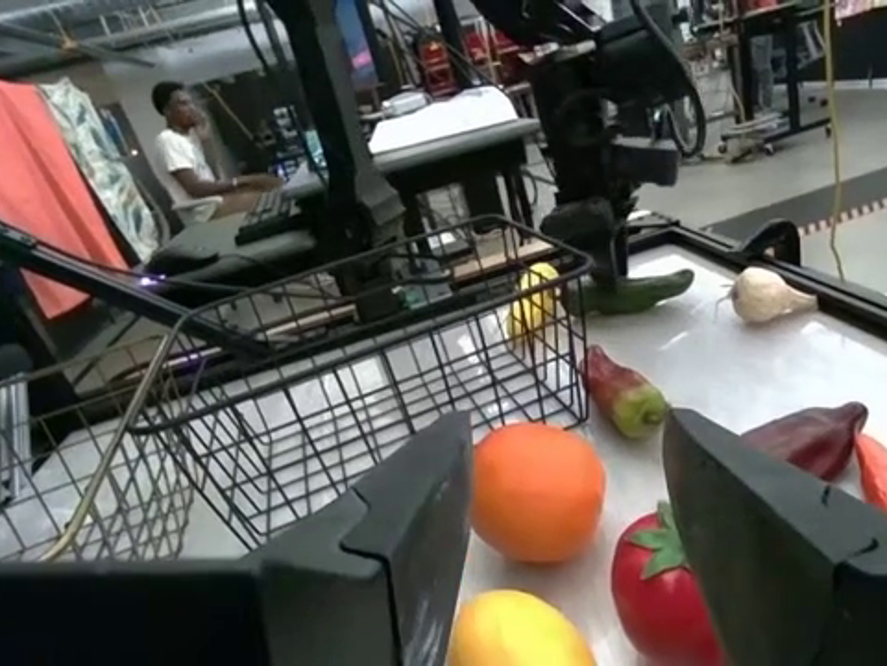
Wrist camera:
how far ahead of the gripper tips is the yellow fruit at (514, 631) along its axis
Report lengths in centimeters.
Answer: About 8.4 centimeters
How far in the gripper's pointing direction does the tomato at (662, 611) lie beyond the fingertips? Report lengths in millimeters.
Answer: About 82 millimeters
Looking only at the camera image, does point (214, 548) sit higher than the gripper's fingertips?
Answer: No
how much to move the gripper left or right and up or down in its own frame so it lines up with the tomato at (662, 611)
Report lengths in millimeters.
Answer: Right: 47 millimeters, then down: 123 millimeters
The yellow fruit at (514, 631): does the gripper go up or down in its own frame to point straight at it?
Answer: Down
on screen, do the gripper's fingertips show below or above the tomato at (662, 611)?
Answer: Above
